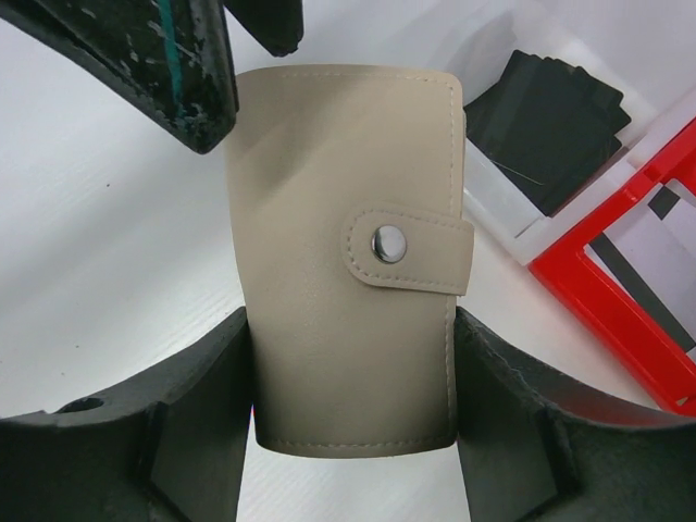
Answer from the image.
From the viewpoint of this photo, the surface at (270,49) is 16.7 cm away.
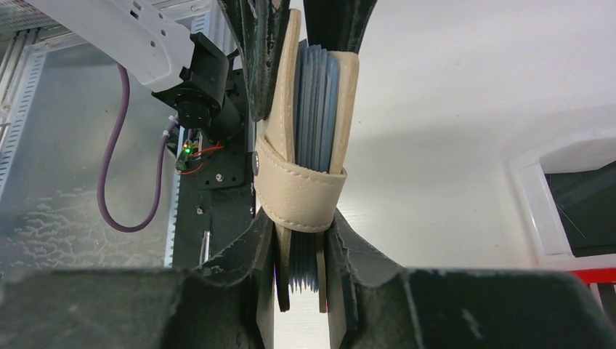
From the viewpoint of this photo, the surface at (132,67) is 31.4 cm away.
